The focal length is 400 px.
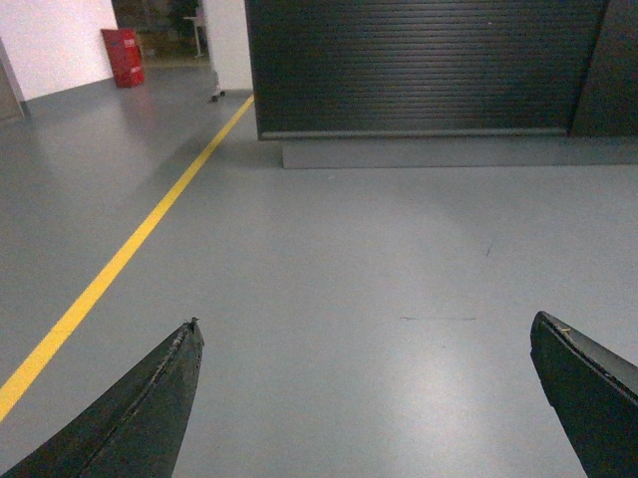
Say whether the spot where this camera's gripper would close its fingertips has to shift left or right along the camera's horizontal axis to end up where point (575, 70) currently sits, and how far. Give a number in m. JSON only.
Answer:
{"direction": "right", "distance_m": 0.953}

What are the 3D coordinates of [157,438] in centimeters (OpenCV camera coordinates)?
(-3.4, 3.8, 7.9)

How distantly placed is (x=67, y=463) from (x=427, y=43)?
1.732 meters

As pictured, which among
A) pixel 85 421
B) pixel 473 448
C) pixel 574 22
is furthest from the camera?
pixel 574 22

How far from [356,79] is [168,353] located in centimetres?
168.4

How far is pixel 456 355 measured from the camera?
85.1 cm

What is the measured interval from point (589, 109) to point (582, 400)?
1.907 meters

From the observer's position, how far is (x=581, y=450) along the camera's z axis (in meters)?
0.083

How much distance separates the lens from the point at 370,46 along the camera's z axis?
5.064 ft

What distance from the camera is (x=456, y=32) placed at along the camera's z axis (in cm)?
151.0

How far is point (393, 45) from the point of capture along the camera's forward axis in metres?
1.538

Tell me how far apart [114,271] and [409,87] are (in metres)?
1.272

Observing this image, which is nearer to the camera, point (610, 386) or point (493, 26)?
point (610, 386)

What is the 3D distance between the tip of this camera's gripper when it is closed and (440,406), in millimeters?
733

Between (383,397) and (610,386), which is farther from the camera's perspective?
(383,397)

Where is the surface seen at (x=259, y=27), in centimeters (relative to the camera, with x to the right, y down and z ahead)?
(-26.4, -85.0, 153.0)

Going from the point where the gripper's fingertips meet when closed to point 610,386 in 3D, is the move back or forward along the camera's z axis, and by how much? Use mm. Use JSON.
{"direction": "back", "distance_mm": 27}

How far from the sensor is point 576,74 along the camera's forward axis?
1556 millimetres

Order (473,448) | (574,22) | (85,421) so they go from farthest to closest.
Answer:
(574,22), (473,448), (85,421)

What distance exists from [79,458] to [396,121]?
5.733 ft

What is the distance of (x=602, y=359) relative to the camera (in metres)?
0.078

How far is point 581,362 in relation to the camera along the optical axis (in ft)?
0.262

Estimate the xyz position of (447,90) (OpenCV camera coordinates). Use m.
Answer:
(0.478, -0.640, 1.614)

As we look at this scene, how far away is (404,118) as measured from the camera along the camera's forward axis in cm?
167.4

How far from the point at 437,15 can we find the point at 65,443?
1.729 meters

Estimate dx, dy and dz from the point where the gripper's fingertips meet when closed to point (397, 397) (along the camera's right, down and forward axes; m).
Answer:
(0.123, 0.265, 0.667)

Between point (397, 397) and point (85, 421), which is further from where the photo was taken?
point (397, 397)
